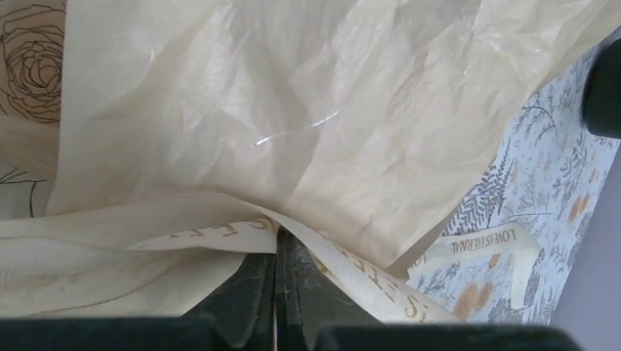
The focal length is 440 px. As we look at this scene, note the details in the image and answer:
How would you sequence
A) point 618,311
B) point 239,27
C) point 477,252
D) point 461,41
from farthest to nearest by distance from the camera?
point 618,311 > point 477,252 > point 461,41 > point 239,27

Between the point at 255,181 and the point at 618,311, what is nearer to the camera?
the point at 255,181

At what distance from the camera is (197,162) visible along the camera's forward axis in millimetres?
128

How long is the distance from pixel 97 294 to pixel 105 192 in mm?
30

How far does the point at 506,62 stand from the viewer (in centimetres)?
15.5

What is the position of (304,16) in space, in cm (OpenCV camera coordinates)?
(-0.2, -4.6, 12.9)

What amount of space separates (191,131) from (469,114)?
0.097m

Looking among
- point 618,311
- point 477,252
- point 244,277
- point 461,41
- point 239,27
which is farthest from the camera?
point 618,311

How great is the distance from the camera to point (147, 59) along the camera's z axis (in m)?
0.115

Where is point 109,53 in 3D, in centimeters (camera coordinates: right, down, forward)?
(-5.1, -3.1, 11.0)

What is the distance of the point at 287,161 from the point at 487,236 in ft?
0.949

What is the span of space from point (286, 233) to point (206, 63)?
2.18 inches

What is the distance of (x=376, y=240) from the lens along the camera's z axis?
0.161 m

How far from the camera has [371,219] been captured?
157 mm

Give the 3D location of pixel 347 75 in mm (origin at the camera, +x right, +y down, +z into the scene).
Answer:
(11, -31, 138)

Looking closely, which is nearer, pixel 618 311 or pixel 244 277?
pixel 244 277

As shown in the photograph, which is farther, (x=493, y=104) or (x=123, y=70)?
(x=493, y=104)

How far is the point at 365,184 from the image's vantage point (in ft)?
0.505

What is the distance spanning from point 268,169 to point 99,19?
0.061 m

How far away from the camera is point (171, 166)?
126mm

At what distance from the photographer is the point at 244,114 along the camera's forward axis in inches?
5.10

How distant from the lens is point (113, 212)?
0.116m
